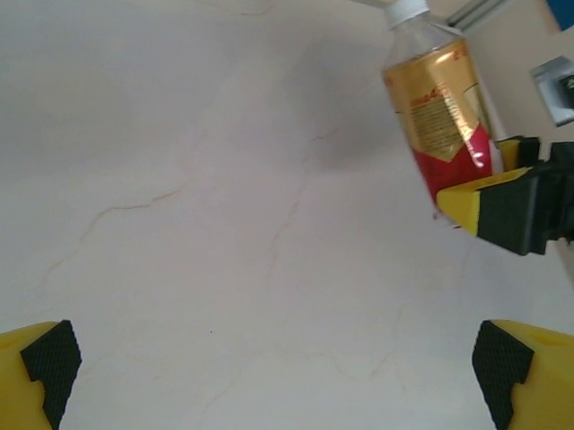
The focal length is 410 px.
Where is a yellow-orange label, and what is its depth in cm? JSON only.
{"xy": [434, 87], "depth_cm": 30.2}
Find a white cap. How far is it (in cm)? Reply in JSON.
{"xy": [413, 5], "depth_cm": 30.6}
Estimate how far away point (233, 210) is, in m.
0.374
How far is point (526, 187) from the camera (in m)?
0.273
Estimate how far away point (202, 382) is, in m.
0.307
